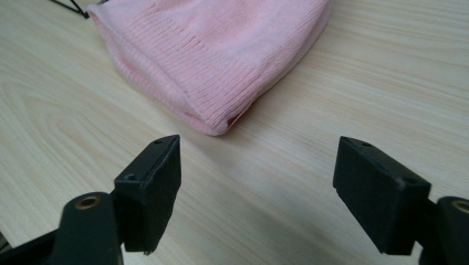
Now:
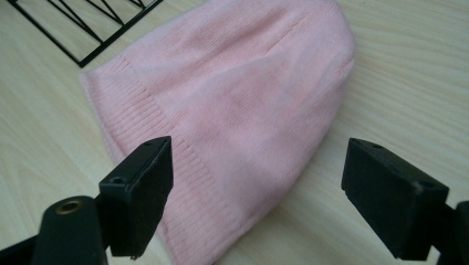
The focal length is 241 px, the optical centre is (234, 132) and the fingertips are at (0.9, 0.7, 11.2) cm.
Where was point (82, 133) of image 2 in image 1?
[90, 63]
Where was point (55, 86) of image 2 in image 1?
[60, 34]
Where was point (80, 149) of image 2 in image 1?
[89, 75]
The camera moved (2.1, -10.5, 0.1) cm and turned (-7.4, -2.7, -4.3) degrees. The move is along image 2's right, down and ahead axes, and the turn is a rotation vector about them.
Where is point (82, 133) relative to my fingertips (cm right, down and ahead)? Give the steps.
Same point in image 1: (90, 63)
Lens distortion: small
Without the rotation = (90, 63) rotated by (7.4, 2.7, 4.3) degrees = (105, 20)
Disparity in y = 20 - 133 = -113 px
Pixels from centre = 20 - 132 = -112 px
Depth = (focal length × move down - pixels from centre × move ahead) / disparity = (241 × (-10.5) - (-112) × 0.1) / (-113) = (-2530.5 - (-11.2)) / (-113) = -2519.3 / (-113) = 22.3 cm
Right of the camera = (x - centre x) × depth / focal length = (82 - 234) × 22.3 / 241 = -14.1 cm
Down from the camera = (y - centre y) × depth / focal length = (133 - 132) × 22.3 / 241 = 0.1 cm
From the fingertips = (right, down, depth) - fingertips = (-14.1, 0.1, 22.3) - (0.9, 0.7, 11.2) = (-15.0, -0.6, 11.1) cm
Is that point where the fingertips would close? no
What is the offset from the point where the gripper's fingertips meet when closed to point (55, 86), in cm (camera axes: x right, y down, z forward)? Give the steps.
Same point in image 1: (60, 34)
Lens distortion: small
Without the rotation = (60, 34) rotated by (7.4, 2.7, 4.3) degrees = (75, -14)
Disparity in y = -14 - 86 = -100 px
Pixels from centre = -14 - 132 = -146 px
Depth = (focal length × move down - pixels from centre × move ahead) / disparity = (241 × (-10.5) - (-146) × 0.1) / (-100) = (-2530.5 - (-14.6)) / (-100) = -2515.9 / (-100) = 25.2 cm
Right of the camera = (x - centre x) × depth / focal length = (55 - 234) × 25.2 / 241 = -18.7 cm
Down from the camera = (y - centre y) × depth / focal length = (86 - 132) × 25.2 / 241 = -4.8 cm
From the fingertips = (right, down, depth) - fingertips = (-18.7, -4.8, 25.2) - (0.9, 0.7, 11.2) = (-19.6, -5.5, 14.0) cm
Is that point where the fingertips would close? no
